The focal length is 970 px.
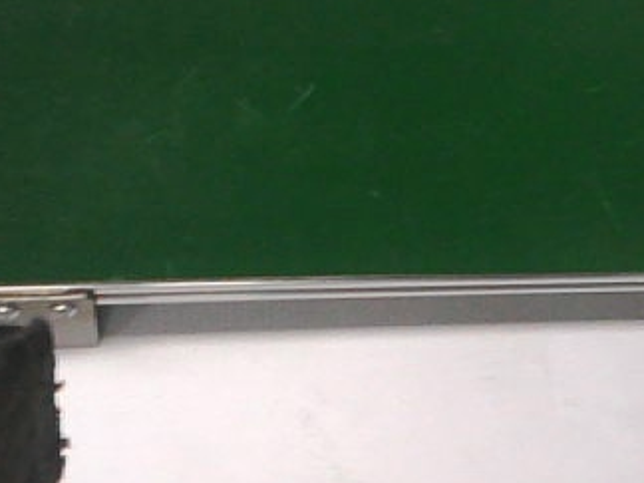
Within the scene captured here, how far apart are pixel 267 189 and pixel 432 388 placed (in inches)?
4.09

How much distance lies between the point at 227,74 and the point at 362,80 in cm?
4.5

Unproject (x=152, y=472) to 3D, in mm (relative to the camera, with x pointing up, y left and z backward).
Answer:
(-75, 55, -334)

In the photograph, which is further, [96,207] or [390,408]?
[390,408]

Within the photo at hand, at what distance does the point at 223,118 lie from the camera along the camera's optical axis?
0.311 metres

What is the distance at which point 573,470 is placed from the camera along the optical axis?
35.8cm

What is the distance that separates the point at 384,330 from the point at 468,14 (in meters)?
0.119

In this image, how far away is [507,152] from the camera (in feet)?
1.064

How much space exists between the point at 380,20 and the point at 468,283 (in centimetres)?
9.6

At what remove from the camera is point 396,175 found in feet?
1.034

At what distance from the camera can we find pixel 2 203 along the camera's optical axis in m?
0.292

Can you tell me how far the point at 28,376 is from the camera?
0.329 feet

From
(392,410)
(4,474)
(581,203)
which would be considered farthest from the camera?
(392,410)

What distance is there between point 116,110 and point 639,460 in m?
0.226

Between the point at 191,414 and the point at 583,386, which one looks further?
the point at 583,386

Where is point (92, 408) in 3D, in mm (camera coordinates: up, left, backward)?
(-55, 76, -338)

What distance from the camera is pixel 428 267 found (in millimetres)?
307

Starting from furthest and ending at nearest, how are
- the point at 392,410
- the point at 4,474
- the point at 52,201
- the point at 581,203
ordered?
the point at 392,410 → the point at 581,203 → the point at 52,201 → the point at 4,474

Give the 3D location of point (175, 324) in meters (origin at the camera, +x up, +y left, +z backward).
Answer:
(-0.028, 0.050, -0.345)

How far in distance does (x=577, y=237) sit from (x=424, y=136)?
0.061 m

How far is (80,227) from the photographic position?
293 millimetres

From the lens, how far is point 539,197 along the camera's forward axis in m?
0.321
